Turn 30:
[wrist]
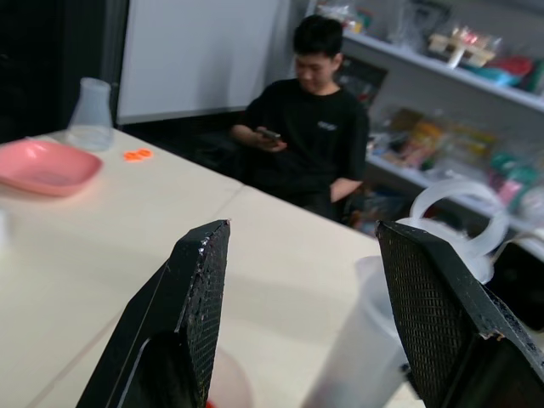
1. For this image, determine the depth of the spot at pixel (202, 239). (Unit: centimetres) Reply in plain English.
The spot at pixel (202, 239) appears at a camera distance of 7.8 cm.
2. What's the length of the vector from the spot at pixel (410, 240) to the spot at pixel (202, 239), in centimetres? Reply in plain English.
Between the spot at pixel (410, 240) and the spot at pixel (202, 239), the distance is 5.0 cm.
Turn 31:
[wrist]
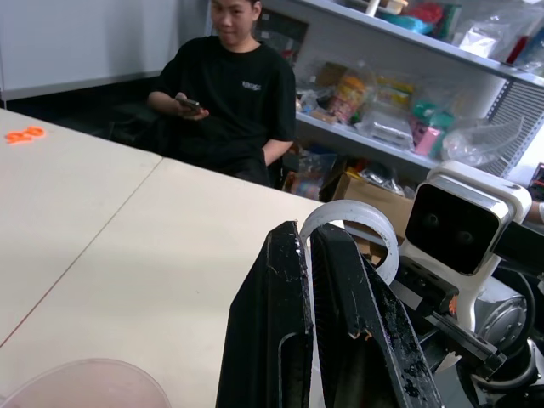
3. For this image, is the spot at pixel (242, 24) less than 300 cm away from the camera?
yes
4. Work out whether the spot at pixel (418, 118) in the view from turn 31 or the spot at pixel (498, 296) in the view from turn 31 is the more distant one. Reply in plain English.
As for the spot at pixel (418, 118) in the view from turn 31 and the spot at pixel (498, 296) in the view from turn 31, the farther away is the spot at pixel (418, 118) in the view from turn 31.
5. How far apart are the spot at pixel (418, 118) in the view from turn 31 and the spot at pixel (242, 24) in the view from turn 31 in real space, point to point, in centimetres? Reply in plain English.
The spot at pixel (418, 118) in the view from turn 31 and the spot at pixel (242, 24) in the view from turn 31 are 96.0 cm apart.
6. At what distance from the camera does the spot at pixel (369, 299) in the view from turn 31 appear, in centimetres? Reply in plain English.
The spot at pixel (369, 299) in the view from turn 31 lies at roughly 6.5 cm from the camera.
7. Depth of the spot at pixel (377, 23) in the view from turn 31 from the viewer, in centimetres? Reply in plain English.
The photo places the spot at pixel (377, 23) in the view from turn 31 at a depth of 131.7 cm.
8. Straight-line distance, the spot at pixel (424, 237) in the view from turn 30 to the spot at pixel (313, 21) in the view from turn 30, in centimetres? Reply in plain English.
The straight-line distance between the spot at pixel (424, 237) in the view from turn 30 and the spot at pixel (313, 21) in the view from turn 30 is 122.6 cm.
